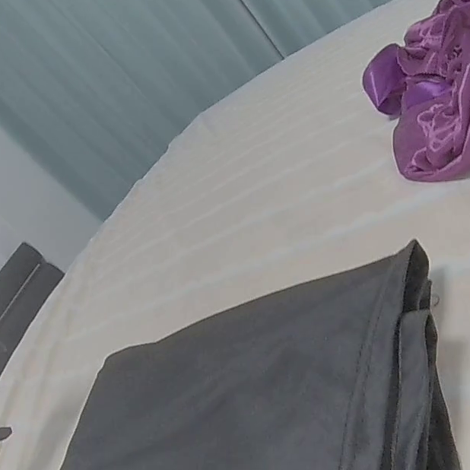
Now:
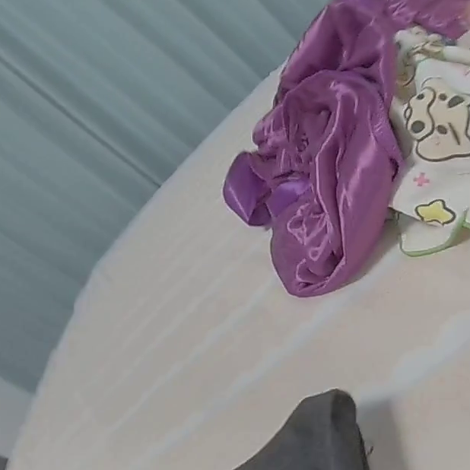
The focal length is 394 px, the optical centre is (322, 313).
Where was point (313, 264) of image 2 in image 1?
[431, 154]
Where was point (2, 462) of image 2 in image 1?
[57, 270]
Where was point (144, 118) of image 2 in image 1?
out of view
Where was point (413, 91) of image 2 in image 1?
out of view
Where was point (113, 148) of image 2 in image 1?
[248, 10]
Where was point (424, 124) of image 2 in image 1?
out of view
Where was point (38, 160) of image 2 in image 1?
[171, 1]
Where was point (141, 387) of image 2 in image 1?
[231, 221]
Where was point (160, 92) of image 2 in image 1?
out of view
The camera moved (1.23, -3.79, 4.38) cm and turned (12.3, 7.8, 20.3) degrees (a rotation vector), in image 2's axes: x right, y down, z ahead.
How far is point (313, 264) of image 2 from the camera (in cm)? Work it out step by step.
In image 1: (431, 154)
Lens distortion: too large to triangulate
Estimated depth ≈ 25.0 cm
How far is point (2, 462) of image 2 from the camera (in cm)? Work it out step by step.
In image 1: (57, 270)
Lens distortion: too large to triangulate
Estimated depth ≈ 171.6 cm
